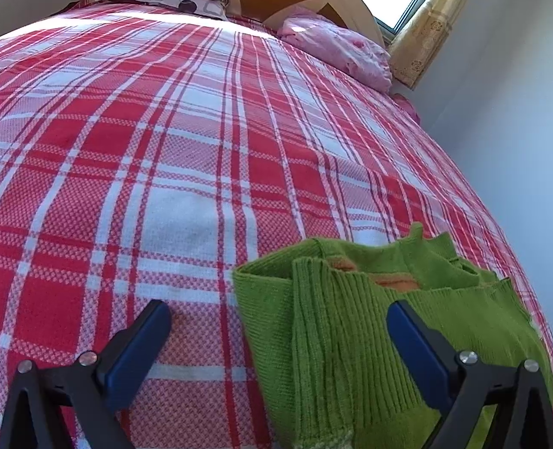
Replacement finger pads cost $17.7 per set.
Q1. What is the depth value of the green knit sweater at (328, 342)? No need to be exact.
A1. Around 10 centimetres.

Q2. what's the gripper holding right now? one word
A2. Nothing

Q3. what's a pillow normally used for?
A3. It supports your head while you rest or sleep.

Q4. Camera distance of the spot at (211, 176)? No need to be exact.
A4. Around 17 centimetres.

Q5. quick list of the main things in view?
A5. bed, plaid cover, green garment, pillow, window, curtain, gripper fingers

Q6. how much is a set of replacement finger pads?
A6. $17.7 per set

